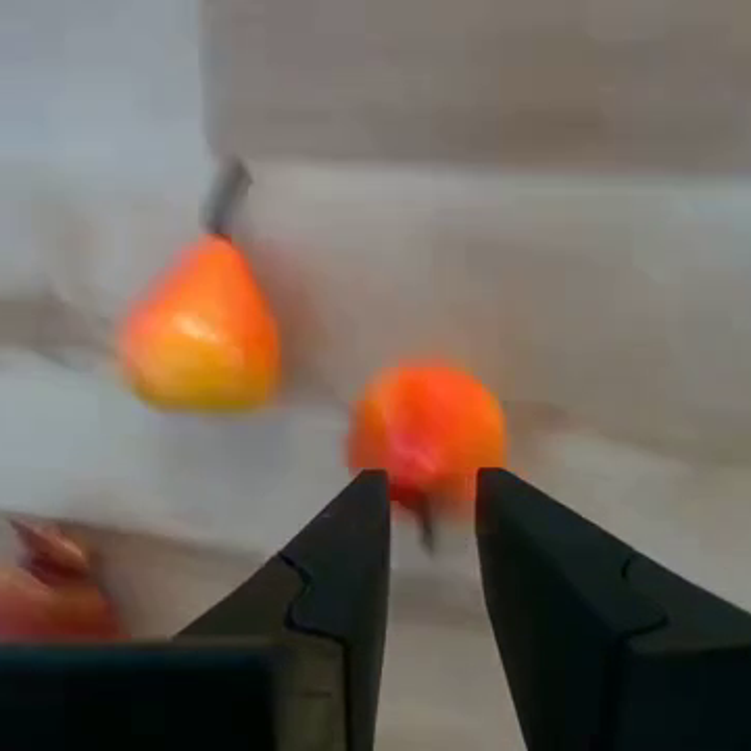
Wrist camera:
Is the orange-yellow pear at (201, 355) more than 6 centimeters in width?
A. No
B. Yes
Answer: A
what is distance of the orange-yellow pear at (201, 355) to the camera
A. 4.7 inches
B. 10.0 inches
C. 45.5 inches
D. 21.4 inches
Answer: A
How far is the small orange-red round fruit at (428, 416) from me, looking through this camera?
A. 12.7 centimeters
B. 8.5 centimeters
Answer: A
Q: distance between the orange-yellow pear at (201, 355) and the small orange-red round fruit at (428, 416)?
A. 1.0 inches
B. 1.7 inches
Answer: B
